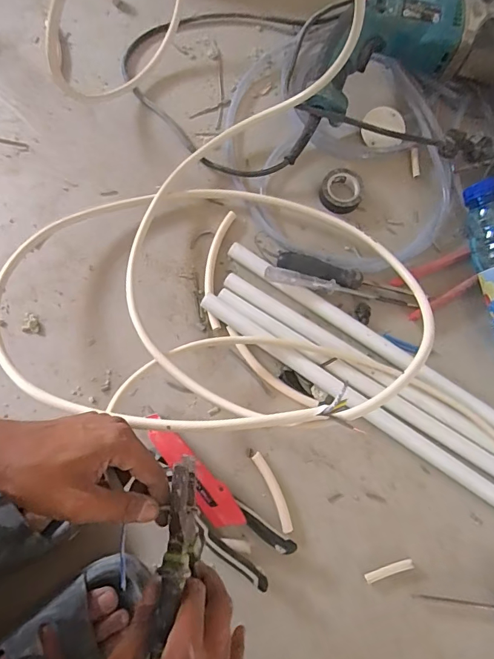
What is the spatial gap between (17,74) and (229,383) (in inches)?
20.99

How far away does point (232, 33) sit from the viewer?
0.64 m

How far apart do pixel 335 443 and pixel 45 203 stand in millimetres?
473

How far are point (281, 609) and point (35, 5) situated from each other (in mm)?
858

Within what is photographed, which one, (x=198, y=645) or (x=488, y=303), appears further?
(x=488, y=303)

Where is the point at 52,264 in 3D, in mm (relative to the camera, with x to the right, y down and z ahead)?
(-243, -81, 531)

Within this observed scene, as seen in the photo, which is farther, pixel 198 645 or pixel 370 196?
pixel 370 196

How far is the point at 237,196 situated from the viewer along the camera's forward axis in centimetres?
55.4

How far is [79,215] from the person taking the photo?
1.745 feet

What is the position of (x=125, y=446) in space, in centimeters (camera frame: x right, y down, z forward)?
(-8.7, 8.4, 30.3)

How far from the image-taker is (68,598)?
0.40 metres

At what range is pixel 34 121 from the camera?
58.5 cm

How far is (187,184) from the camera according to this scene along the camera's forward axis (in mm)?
563

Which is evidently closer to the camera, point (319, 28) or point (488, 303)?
point (488, 303)

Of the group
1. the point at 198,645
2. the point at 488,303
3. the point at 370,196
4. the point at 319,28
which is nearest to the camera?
the point at 198,645

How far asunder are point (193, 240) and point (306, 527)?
366mm

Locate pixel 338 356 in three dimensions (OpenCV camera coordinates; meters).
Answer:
(0.106, 0.031, 0.491)

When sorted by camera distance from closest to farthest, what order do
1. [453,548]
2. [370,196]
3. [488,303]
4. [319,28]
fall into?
[453,548] → [488,303] → [370,196] → [319,28]

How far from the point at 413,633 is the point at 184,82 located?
74.0 centimetres

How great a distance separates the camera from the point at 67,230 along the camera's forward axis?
53.4 centimetres

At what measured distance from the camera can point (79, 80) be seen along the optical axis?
0.61 m

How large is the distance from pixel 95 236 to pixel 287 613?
0.48 meters

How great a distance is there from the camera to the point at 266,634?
0.43 m
